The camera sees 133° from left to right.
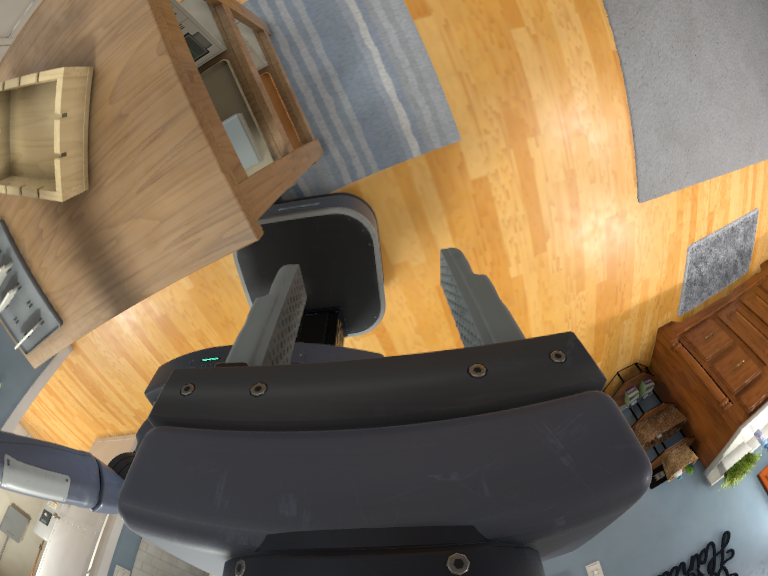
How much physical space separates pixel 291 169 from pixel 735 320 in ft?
8.569

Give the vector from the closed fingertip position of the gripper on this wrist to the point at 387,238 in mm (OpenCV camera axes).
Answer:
(20, -182, 1091)

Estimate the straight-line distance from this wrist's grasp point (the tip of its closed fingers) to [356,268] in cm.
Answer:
87.6

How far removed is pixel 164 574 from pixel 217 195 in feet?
8.942

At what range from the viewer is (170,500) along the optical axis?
4.4 centimetres

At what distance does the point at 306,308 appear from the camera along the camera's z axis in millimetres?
1101

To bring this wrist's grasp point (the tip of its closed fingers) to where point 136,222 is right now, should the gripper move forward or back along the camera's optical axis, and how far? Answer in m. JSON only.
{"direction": "forward", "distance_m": 0.223}

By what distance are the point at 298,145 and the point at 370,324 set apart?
652 millimetres

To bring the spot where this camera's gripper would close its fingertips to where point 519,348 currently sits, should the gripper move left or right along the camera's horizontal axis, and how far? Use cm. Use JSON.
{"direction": "right", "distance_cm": 3.9}

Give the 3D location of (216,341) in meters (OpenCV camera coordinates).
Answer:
(-0.833, 0.266, 1.483)

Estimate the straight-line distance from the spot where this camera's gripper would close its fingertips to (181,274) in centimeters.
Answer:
40.4

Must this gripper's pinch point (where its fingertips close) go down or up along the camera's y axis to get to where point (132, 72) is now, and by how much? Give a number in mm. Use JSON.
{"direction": "up", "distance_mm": 277}

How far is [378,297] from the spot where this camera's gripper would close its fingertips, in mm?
930

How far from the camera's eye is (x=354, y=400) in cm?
6.7

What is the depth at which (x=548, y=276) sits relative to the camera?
4.495 feet

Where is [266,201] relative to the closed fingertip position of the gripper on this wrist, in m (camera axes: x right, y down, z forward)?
(-0.178, -0.129, 0.321)

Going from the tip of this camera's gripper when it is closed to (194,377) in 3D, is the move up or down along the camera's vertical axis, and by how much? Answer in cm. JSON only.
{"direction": "down", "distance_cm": 3.1}

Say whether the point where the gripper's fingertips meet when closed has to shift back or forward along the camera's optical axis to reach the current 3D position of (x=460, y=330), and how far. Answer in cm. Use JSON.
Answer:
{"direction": "back", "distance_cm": 3.4}

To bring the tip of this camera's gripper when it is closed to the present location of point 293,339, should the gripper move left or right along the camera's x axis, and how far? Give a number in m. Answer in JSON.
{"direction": "left", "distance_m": 0.031}

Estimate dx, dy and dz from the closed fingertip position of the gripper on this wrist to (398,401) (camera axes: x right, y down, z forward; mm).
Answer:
(9, 31, -98)
